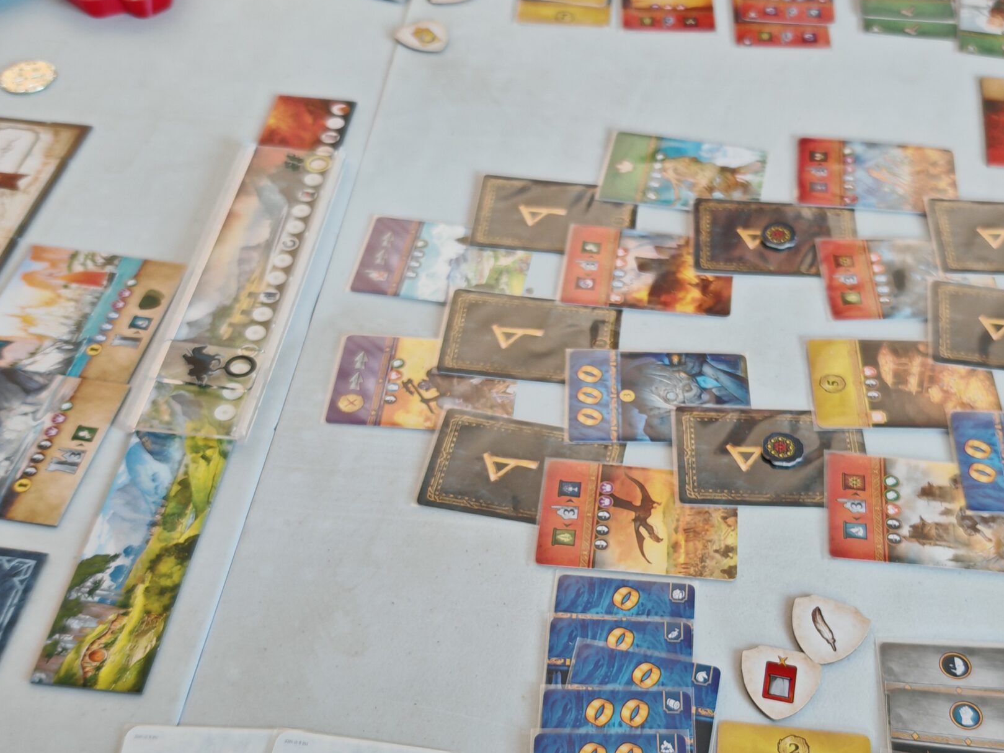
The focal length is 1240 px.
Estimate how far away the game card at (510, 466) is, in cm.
52.5
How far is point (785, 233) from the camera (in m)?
0.613
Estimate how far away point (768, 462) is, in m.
0.459
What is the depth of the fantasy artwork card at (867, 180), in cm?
55.8
